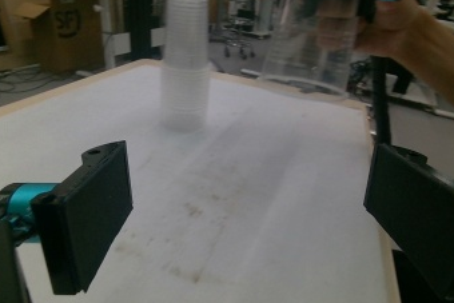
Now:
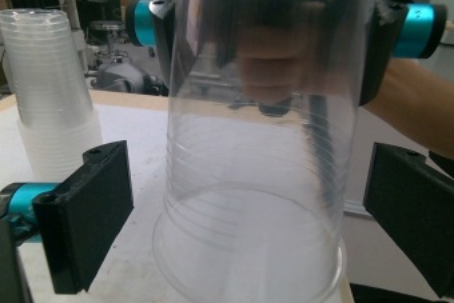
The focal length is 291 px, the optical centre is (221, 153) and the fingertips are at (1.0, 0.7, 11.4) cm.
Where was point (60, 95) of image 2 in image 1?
[192, 45]
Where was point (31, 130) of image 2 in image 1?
[170, 68]
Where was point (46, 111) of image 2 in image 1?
[182, 55]
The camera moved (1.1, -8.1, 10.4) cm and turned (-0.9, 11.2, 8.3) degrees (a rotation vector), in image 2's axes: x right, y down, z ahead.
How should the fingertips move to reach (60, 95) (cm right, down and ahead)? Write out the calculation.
Same point in image 1: (192, 45)
Lens distortion: small
Without the rotation = (192, 45) rotated by (0.9, -11.2, -8.3) degrees = (116, 45)
Parallax in x = 116 - 60 = 56 px
Pixels from centre = 116 - 221 = -105 px
Depth = (focal length * move right - pixels from centre * move ahead) / parallax = (291 * 1.1 - (-105) * 10.4) / 56 = (320.1 - (-1092)) / 56 = 1412.1 / 56 = 25.2 cm
Right of the camera ~ -14.1 cm
Down from the camera ~ -5.1 cm
From the fingertips = (right, down, depth) - fingertips = (-14.1, -5.1, 25.2) - (1.0, 0.7, 11.4) = (-15.1, -5.8, 13.8) cm
Would closing now pinch that exact spot? no
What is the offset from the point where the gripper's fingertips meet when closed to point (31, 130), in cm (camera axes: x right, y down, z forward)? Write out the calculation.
Same point in image 1: (170, 68)
Lens distortion: small
Without the rotation = (170, 68) rotated by (0.9, -11.2, -8.3) degrees = (95, 71)
Parallax in x = 95 - 31 = 64 px
Pixels from centre = 95 - 221 = -126 px
Depth = (focal length * move right - pixels from centre * move ahead) / parallax = (291 * 1.1 - (-126) * 10.4) / 64 = (320.1 - (-1310.4)) / 64 = 1630.5 / 64 = 25.5 cm
Right of the camera ~ -16.9 cm
Down from the camera ~ -2.1 cm
From the fingertips = (right, down, depth) - fingertips = (-16.9, -2.1, 25.5) - (1.0, 0.7, 11.4) = (-17.9, -2.8, 14.1) cm
Would closing now pinch that exact spot? no
